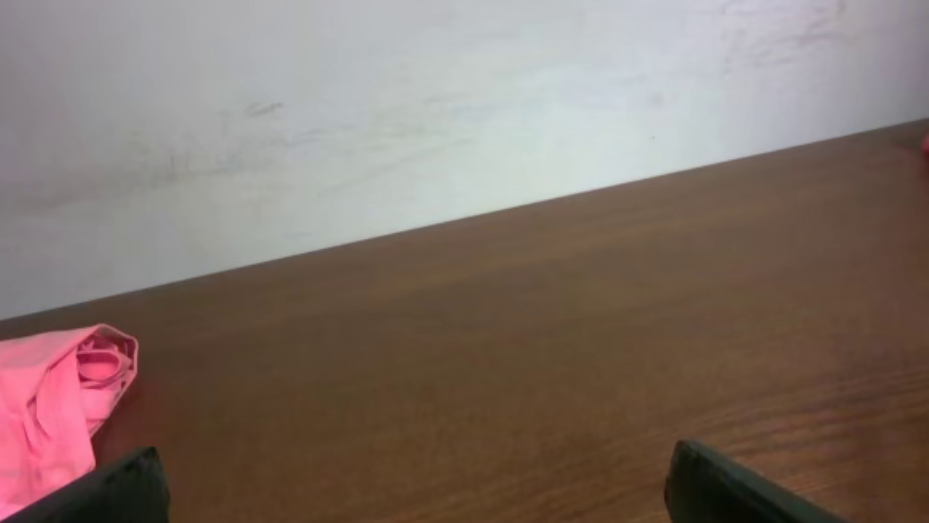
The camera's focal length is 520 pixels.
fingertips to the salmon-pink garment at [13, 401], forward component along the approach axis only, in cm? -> 21.3 centimetres
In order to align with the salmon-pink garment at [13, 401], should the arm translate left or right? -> Left
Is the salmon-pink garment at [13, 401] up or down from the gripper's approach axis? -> Down
